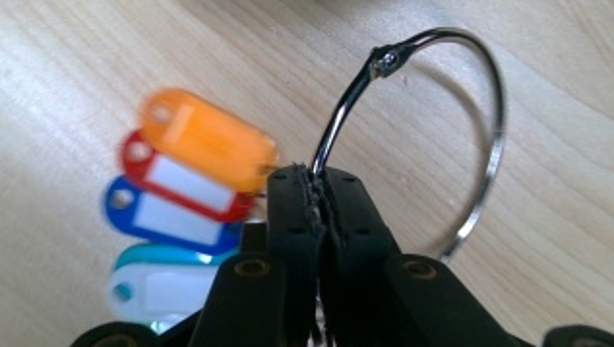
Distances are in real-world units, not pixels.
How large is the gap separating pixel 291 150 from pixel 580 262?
0.121 metres

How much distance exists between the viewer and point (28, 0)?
0.420 feet

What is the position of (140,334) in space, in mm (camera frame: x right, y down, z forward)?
(-24, 23, 58)

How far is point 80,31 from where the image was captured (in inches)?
5.18

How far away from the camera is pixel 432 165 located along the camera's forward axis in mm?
155

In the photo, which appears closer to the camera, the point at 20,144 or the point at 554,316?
the point at 20,144

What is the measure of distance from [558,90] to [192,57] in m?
0.129

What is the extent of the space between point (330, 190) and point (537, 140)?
9.8 cm

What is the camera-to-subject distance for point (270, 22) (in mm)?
140

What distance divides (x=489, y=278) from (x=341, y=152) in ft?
0.250

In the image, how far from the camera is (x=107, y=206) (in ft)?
0.453

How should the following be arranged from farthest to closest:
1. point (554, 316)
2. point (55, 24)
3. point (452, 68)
point (554, 316) → point (452, 68) → point (55, 24)

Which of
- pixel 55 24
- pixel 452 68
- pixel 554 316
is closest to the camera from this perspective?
pixel 55 24

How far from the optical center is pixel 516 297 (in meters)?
0.168

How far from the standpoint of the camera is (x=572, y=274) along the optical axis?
17.0 cm

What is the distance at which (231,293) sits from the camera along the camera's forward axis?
6.6 centimetres

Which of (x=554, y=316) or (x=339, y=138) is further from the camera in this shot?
(x=554, y=316)

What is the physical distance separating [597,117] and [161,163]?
15.6 centimetres

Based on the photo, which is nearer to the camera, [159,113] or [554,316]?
[159,113]

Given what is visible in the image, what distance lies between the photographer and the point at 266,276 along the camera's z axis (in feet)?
0.233

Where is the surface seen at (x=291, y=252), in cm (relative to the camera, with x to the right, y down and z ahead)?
(-0.3, 1.5, 8.0)

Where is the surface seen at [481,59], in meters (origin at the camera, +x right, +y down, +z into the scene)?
(0.060, -0.040, 0.152)

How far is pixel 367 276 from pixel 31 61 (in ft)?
0.412
